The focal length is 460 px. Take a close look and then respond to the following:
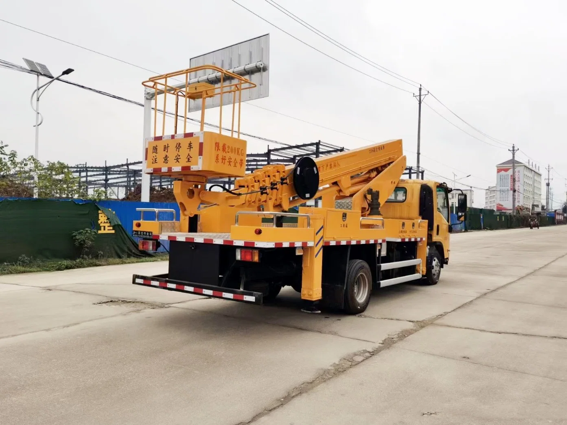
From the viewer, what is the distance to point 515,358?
208 inches

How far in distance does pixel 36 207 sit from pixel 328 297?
9.28 m

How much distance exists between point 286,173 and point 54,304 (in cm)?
457

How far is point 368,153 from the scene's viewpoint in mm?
9281

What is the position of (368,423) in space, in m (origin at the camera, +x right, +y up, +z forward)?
(0.65, -1.63, 3.56)

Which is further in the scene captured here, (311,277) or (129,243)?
(129,243)

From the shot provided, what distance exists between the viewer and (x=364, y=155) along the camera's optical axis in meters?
9.18

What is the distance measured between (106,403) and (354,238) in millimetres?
4266

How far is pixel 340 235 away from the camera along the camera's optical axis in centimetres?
667

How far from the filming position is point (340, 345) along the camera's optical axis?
18.5 ft

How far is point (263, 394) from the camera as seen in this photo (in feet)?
13.4

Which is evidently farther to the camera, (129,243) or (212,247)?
(129,243)

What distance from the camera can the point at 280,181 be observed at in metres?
7.21

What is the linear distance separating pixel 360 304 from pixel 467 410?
3.51 m

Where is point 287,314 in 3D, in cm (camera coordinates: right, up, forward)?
(6, -163, 733)

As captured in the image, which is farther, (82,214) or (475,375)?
(82,214)

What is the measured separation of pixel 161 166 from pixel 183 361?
258 centimetres

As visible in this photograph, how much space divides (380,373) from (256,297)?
1.69 metres

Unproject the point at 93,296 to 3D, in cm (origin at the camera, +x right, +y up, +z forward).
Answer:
(-357, -158, 867)

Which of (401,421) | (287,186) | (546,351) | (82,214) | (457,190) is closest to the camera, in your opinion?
(401,421)

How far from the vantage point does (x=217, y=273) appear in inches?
235

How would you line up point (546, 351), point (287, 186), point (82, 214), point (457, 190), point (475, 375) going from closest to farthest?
point (475, 375) < point (546, 351) < point (287, 186) < point (457, 190) < point (82, 214)

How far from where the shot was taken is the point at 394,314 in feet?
24.7
